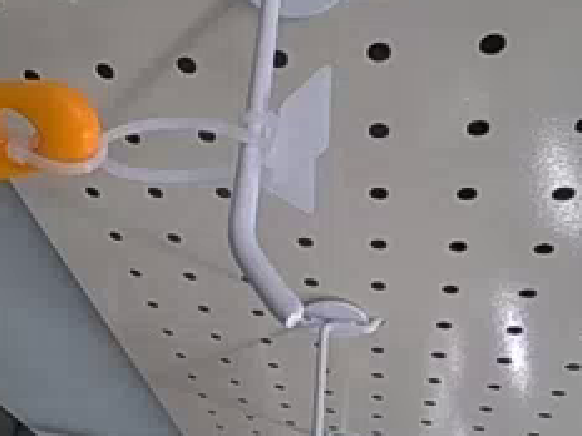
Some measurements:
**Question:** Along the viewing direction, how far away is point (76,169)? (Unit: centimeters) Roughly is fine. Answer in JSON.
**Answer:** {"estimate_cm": 10}

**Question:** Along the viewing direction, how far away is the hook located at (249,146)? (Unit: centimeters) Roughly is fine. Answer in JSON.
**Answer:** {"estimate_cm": 9}

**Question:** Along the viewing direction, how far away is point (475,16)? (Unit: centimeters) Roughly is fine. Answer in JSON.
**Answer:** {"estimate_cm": 15}

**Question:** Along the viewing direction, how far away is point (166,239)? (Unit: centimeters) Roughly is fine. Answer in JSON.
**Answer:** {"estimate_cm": 24}

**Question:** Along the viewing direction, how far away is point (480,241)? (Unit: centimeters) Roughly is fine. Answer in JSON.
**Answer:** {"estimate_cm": 22}

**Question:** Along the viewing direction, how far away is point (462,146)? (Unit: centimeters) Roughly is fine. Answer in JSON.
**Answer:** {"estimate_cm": 18}

